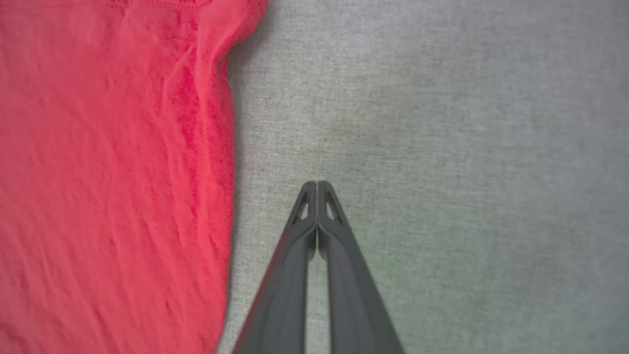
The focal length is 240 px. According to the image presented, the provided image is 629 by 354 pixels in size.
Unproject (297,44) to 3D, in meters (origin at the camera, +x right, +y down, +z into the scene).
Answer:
(-0.008, -0.067, 0.121)

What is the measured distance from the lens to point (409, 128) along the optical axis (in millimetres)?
112

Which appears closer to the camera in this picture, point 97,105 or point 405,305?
point 405,305

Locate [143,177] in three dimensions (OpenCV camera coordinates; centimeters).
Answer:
(-9.1, 0.1, 12.7)

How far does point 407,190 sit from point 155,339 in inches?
6.01

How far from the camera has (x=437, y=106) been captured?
0.111 meters

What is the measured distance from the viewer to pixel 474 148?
0.109 meters

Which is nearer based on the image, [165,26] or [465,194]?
[465,194]

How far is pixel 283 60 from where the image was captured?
0.396 feet

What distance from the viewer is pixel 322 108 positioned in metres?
0.117

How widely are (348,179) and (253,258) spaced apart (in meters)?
0.060

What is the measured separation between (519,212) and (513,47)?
3.04 inches

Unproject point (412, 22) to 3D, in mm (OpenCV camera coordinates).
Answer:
(48, -75, 115)

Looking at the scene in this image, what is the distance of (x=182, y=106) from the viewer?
127 millimetres

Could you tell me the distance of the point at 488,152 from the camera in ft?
0.356

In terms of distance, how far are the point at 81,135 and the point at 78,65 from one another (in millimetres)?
44

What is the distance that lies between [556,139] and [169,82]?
19.4 cm

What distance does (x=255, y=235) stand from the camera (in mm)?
118

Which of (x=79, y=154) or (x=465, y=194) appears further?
(x=79, y=154)

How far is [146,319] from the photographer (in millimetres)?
125

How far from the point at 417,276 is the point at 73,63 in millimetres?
226
